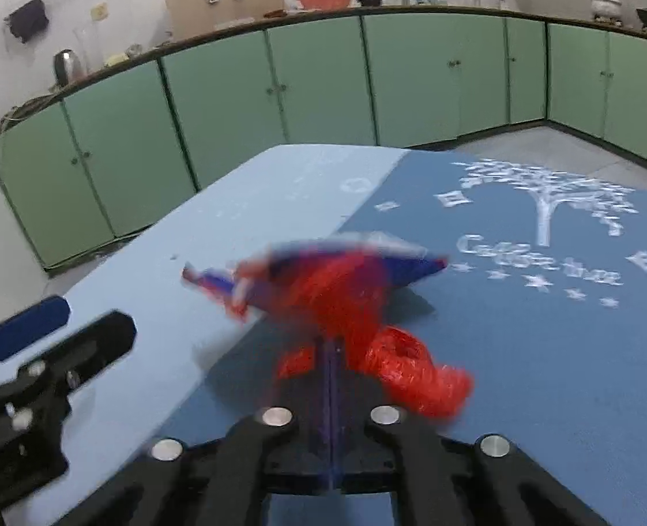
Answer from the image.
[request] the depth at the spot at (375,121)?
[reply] Approx. 62.4 inches.
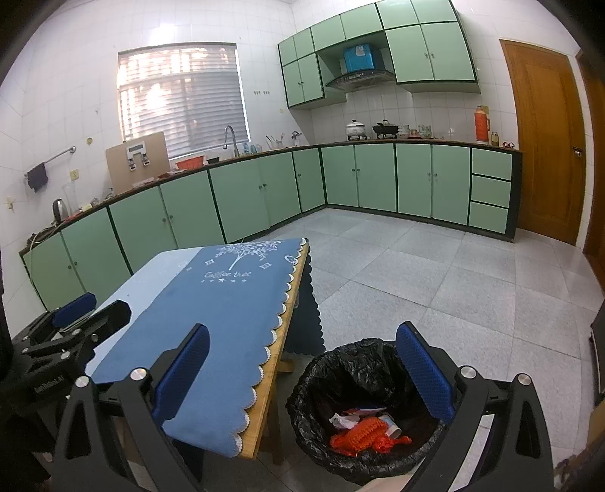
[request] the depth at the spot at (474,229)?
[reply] Approx. 63.8 inches.
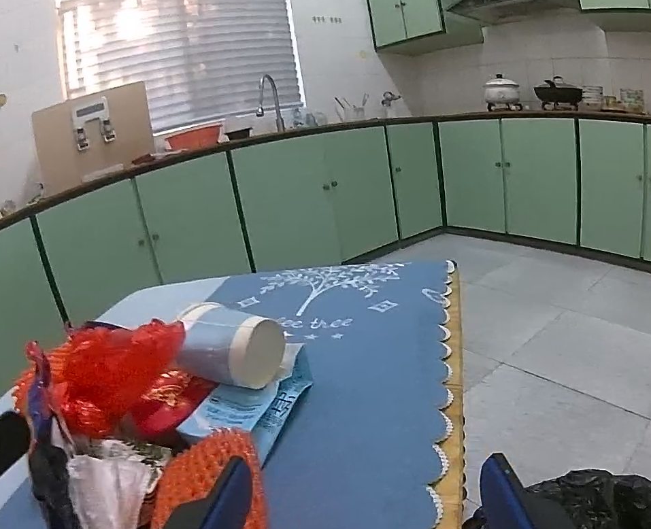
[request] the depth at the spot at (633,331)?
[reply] Approx. 46.1 inches.
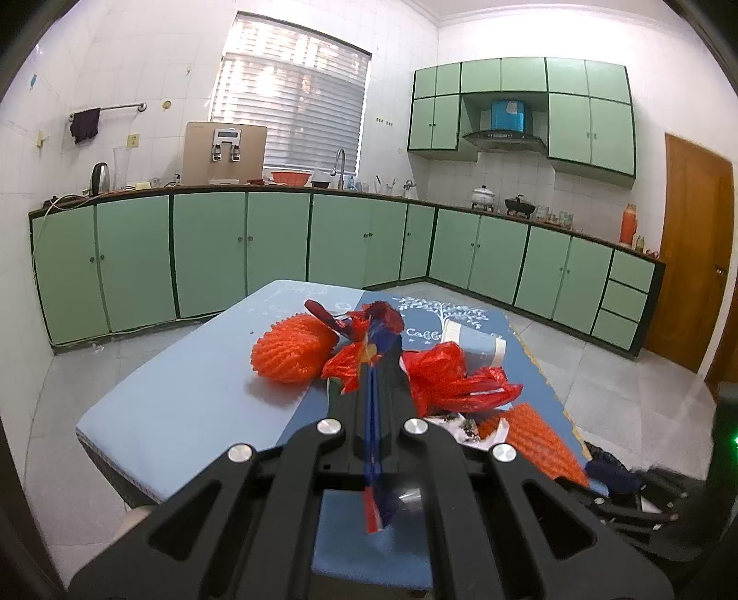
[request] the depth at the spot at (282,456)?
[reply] Approx. 2.5 inches.
